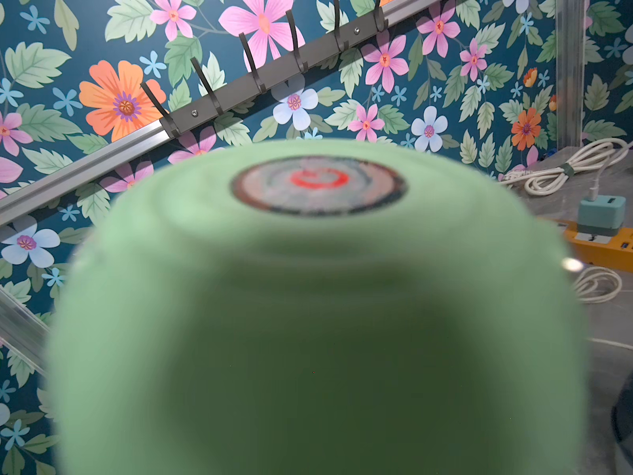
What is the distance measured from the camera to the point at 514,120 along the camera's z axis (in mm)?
605

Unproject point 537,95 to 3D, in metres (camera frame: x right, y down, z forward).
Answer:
(0.509, -0.305, 0.601)

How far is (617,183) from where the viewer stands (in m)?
0.470

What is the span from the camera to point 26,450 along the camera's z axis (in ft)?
1.467

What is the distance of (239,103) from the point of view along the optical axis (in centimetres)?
43.5

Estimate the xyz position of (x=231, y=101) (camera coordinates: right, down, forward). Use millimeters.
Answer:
(-137, -206, 433)

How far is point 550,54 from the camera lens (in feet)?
1.897

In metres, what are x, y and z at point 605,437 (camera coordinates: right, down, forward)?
(0.260, 0.168, 0.231)

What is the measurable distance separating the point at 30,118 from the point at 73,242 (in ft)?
0.601

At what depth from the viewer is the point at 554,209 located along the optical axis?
0.481m

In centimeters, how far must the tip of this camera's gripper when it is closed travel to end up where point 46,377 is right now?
65.1

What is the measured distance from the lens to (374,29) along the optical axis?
0.453 metres

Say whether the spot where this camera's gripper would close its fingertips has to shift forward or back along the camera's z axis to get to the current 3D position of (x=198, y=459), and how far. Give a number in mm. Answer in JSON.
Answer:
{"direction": "back", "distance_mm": 33}

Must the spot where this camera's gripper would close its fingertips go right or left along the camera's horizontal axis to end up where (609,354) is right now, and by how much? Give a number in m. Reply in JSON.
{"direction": "right", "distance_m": 0.313}

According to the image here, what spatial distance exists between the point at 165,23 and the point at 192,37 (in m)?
0.037

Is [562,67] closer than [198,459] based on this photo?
No

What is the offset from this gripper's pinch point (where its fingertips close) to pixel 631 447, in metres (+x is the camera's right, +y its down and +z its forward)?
(0.200, 0.075, 0.070)

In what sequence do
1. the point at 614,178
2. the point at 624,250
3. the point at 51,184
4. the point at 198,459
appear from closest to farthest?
1. the point at 198,459
2. the point at 624,250
3. the point at 51,184
4. the point at 614,178

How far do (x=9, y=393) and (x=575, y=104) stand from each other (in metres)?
1.236

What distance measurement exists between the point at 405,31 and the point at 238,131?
14.05 inches

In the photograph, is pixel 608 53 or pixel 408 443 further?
pixel 608 53

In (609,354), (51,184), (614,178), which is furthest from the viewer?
(614,178)

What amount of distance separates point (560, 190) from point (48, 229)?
0.935 meters

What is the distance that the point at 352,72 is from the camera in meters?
0.492

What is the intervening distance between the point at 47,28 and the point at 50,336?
1.537 feet

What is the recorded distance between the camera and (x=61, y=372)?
7.8 cm

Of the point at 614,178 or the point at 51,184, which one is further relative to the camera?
the point at 614,178
